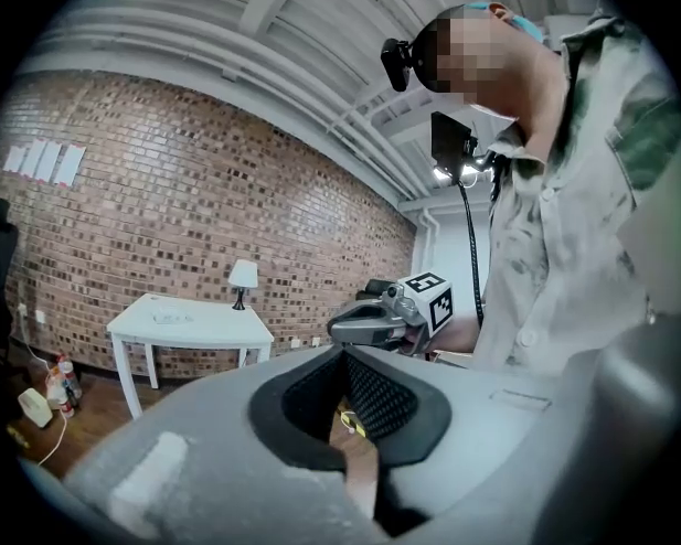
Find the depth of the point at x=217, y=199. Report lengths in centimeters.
97.2cm
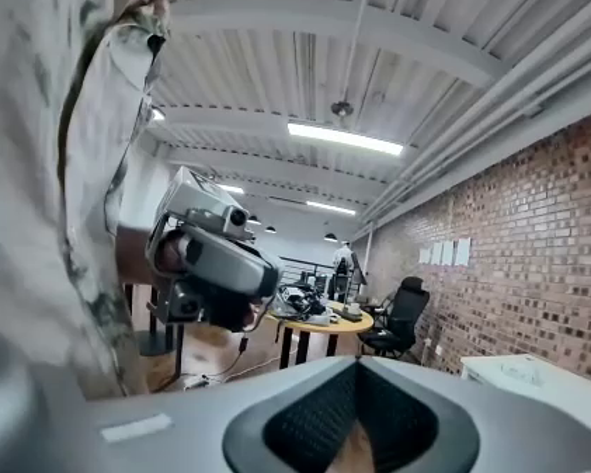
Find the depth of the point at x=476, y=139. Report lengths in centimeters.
137.6cm
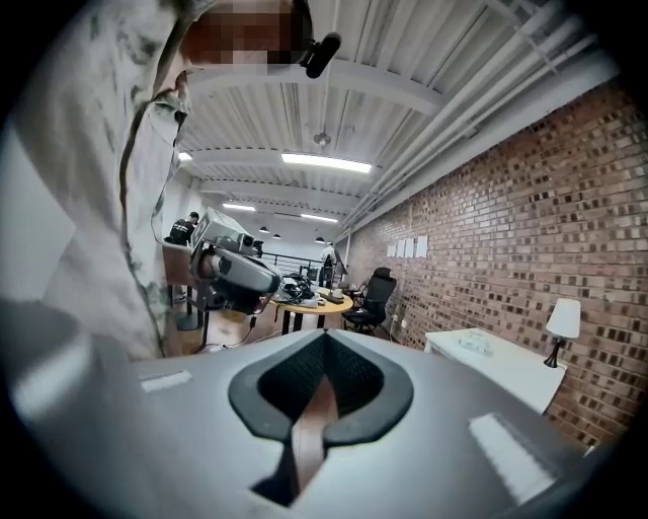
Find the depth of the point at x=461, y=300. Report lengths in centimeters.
109.7cm
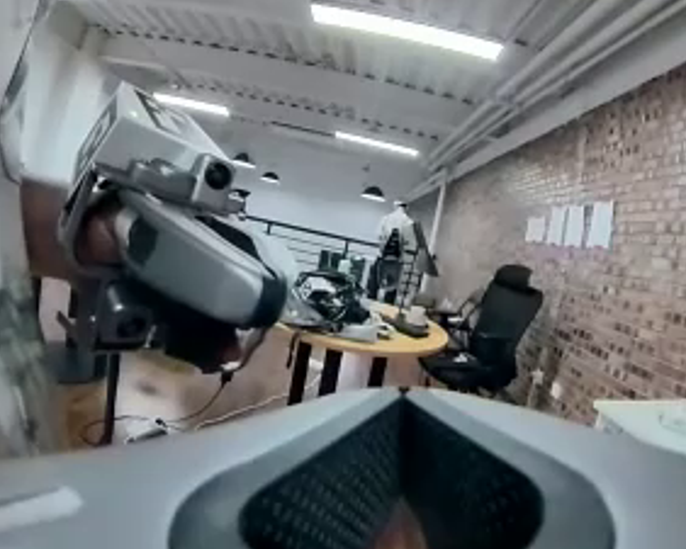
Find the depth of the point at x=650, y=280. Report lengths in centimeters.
140.8cm
